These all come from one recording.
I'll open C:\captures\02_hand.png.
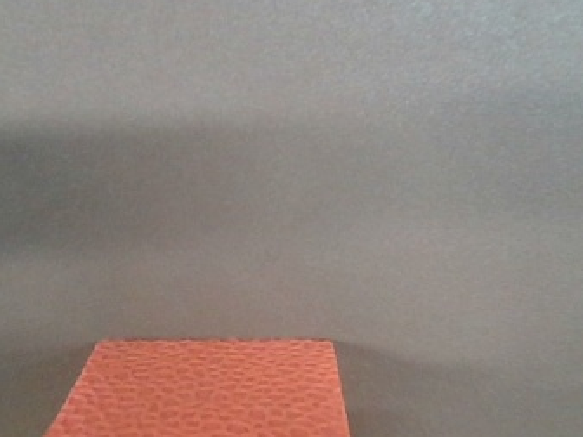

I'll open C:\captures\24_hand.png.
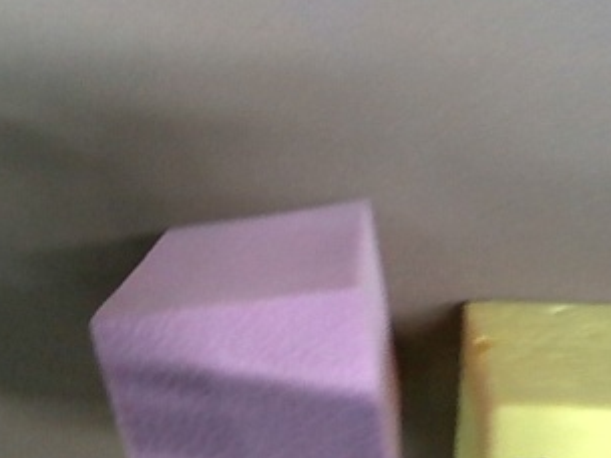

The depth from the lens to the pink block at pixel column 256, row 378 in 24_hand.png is 0.161 metres.
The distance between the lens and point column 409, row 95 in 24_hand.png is 0.209 metres.
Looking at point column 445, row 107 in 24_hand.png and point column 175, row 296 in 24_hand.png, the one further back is point column 445, row 107 in 24_hand.png.
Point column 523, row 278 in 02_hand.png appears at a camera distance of 0.169 metres.
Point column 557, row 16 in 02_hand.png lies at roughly 0.154 metres from the camera.
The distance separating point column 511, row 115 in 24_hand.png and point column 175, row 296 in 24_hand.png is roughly 0.102 metres.
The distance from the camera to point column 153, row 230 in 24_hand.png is 0.230 metres.
